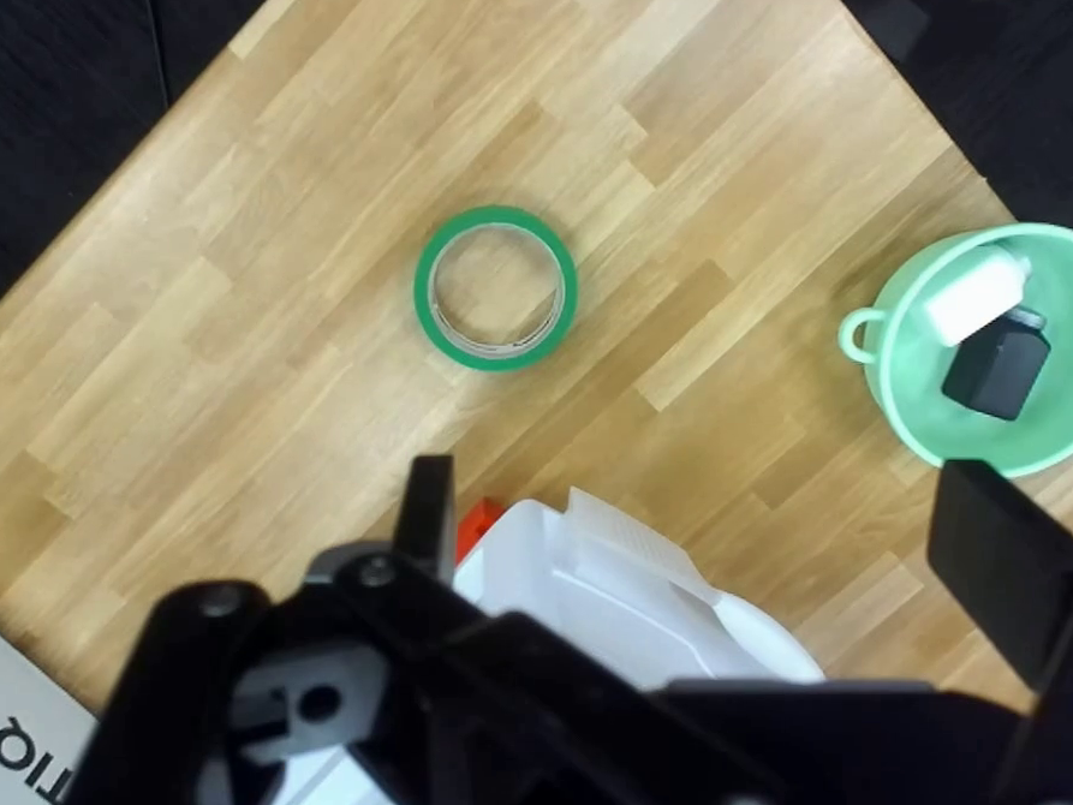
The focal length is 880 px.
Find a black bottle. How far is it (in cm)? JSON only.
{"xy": [997, 367], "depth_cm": 54.0}
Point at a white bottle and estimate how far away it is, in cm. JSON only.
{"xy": [972, 294], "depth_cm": 53.1}
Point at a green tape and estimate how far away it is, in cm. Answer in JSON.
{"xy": [565, 287], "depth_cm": 52.7}
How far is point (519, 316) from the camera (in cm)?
56.0
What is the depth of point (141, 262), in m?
0.541
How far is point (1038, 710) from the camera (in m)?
0.081
